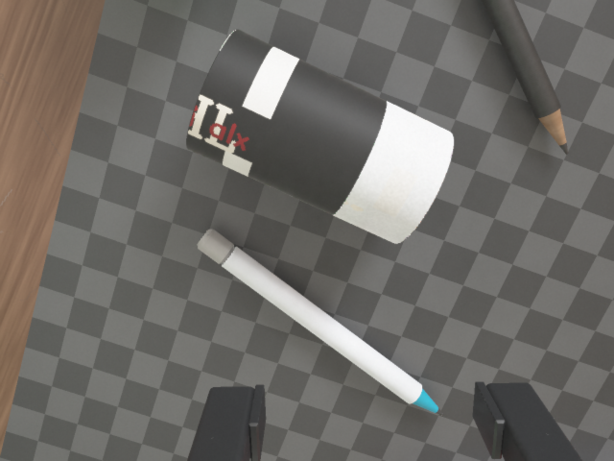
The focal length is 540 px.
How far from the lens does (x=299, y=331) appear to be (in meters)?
0.175

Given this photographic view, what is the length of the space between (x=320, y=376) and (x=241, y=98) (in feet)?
0.326

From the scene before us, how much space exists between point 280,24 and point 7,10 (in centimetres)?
7.7

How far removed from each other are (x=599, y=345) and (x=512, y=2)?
111 mm

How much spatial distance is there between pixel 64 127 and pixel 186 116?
3.7 cm

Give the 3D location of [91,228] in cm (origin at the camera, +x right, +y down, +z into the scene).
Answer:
(-6.7, -0.1, 16.7)

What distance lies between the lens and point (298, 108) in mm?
125

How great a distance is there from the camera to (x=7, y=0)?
0.149 m

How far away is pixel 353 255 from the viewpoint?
16.8 centimetres

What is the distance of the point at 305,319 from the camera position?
16.6cm

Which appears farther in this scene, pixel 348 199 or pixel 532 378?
pixel 532 378

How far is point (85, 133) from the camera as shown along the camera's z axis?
0.521ft

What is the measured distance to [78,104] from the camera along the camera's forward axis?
15.7 centimetres

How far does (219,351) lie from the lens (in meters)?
0.178

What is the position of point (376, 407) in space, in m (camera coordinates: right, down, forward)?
(0.024, 0.060, 0.182)

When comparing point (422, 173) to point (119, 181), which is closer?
point (422, 173)

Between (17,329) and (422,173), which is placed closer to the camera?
(422,173)
